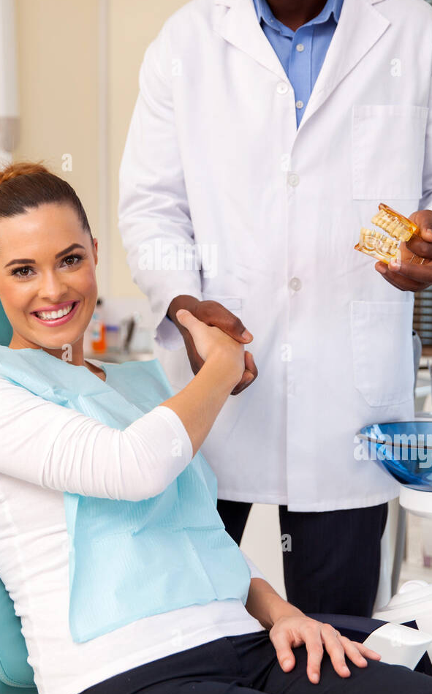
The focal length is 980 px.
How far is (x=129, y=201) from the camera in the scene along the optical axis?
62.7 inches

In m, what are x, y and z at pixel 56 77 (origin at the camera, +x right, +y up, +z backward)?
(-0.56, 0.94, -3.36)

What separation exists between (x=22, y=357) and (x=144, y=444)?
0.80 feet

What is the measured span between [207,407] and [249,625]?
0.27m

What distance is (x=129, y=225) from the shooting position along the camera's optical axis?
1564mm

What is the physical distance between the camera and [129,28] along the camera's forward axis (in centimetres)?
348

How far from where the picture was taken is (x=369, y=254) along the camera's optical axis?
137 cm

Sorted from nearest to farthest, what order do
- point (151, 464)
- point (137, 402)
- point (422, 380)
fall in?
point (151, 464)
point (137, 402)
point (422, 380)

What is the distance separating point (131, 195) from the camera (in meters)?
1.59

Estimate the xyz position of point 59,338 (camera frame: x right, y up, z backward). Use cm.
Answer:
(-20, 1, -127)

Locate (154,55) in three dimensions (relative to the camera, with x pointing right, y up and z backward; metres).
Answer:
(-0.10, 0.48, -1.59)

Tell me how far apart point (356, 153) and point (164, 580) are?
28.3 inches

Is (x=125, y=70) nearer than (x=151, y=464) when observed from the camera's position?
No

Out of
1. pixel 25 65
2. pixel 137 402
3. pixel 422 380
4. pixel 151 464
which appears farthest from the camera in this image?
pixel 25 65

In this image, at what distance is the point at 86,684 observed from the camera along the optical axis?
1.07 meters

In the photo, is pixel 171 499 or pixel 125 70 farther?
pixel 125 70

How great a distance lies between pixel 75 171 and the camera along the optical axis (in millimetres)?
3474

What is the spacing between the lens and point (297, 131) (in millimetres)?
1472

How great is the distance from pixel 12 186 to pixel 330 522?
2.27 feet

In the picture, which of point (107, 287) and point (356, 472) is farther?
point (107, 287)

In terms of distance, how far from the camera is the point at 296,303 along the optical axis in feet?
4.92

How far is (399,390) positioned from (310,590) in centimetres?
34

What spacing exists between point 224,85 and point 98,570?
79 centimetres
